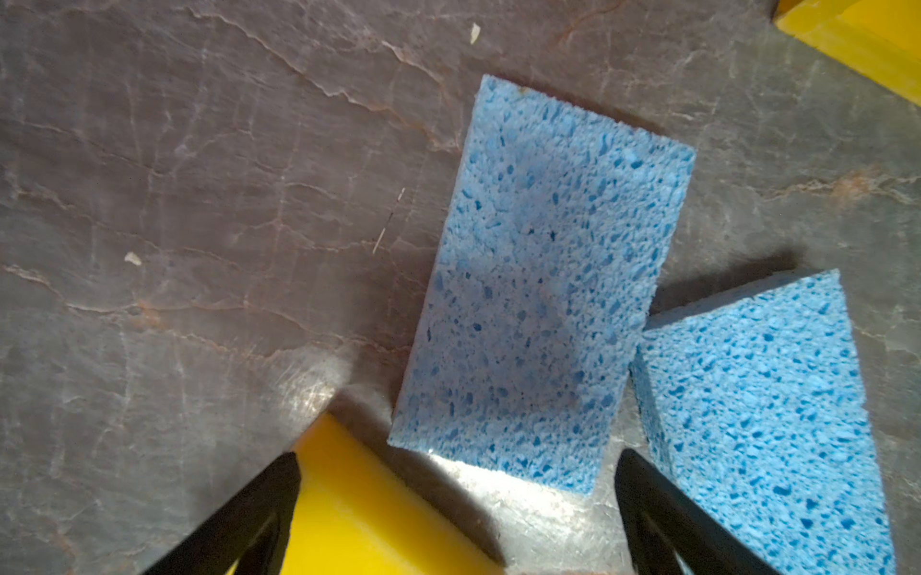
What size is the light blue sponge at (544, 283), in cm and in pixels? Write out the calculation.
Physical span ≈ 12.0 cm
Edge pixels: (497, 469), (589, 112)
Span in the image = √((589 − 497)² + (469 − 112)²) = 369 px
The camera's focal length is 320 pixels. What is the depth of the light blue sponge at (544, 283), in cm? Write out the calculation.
Depth = focal length × physical span ÷ span in the image = 320 × 12.0 ÷ 369 = 10.4 cm
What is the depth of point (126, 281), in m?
0.12
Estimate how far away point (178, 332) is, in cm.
11.9
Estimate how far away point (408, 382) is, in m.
0.11
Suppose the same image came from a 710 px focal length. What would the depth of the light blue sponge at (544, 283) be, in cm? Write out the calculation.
Depth = focal length × physical span ÷ span in the image = 710 × 12.0 ÷ 369 = 23.1 cm
